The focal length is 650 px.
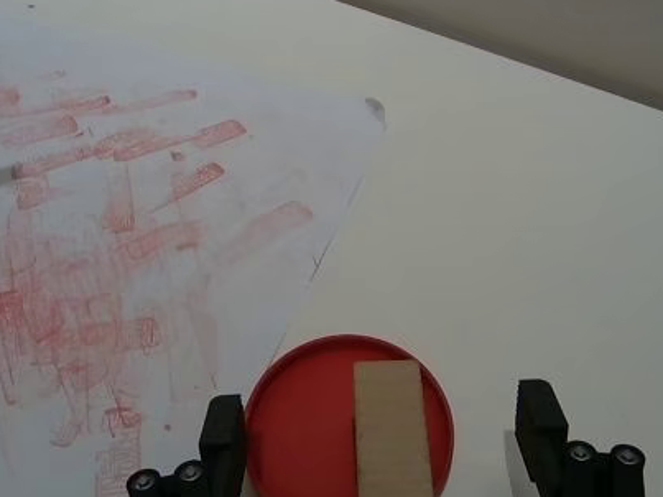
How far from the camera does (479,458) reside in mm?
205

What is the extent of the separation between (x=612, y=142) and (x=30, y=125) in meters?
0.257

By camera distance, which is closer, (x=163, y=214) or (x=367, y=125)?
(x=163, y=214)

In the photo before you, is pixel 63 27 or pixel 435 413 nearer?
pixel 435 413

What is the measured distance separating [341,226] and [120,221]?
86mm

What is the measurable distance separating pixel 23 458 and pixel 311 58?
8.46 inches

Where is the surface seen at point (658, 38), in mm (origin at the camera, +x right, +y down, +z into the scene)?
(146, -93, 279)

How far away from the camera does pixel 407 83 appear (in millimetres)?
309

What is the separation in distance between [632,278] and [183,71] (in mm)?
222

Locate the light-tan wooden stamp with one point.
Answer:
(394, 450)

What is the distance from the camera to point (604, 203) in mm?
267

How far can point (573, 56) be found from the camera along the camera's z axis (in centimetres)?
30.8

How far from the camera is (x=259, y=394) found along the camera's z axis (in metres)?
0.213

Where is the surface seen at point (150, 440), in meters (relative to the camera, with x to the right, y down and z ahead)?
(-0.056, 0.060, 0.206)

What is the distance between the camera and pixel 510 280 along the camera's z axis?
0.249 meters

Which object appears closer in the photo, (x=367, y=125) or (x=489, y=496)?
(x=489, y=496)

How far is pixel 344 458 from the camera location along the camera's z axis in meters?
0.204

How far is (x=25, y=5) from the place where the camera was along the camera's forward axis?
34.3cm
